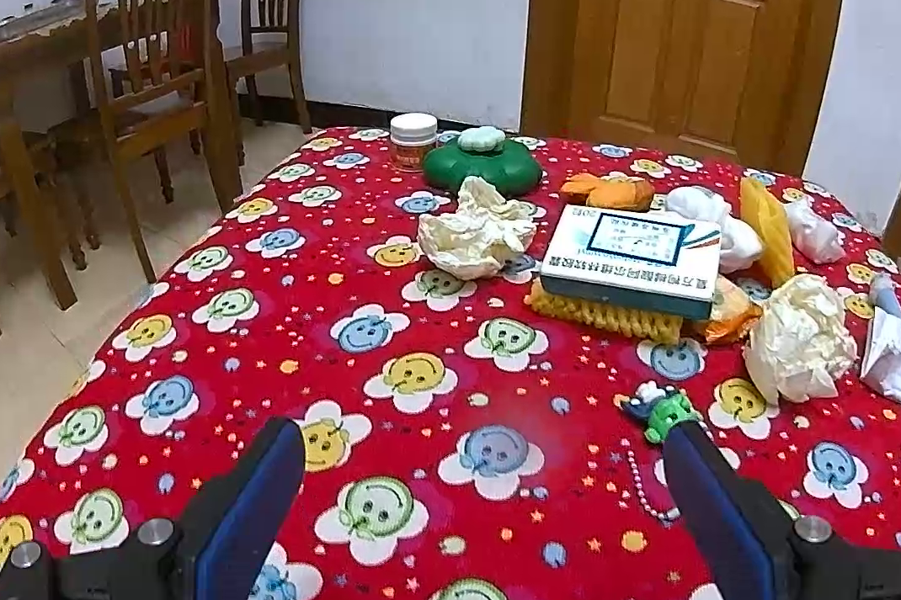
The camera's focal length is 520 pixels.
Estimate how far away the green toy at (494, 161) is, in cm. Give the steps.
Real size ~ 9.3 cm
Edge pixels: (425, 155), (540, 165)
Size in the image = sqrt((540 - 425)**2 + (165 - 155)**2) = 115 px
Depth = focal length * real size / size in the image = 520 * 9.3 / 115 = 42.1 cm
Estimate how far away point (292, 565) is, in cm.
15.6
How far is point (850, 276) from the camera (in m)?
0.330
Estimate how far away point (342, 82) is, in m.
2.002
